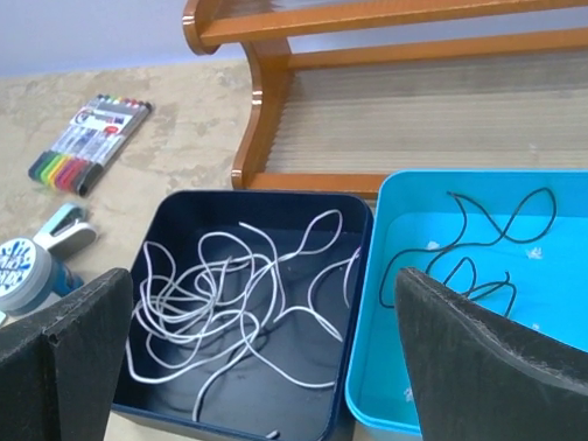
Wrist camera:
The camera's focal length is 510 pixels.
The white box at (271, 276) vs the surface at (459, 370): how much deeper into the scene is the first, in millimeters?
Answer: I can't find the white box in this picture.
wooden rack visible? Return a boolean.
Answer: True
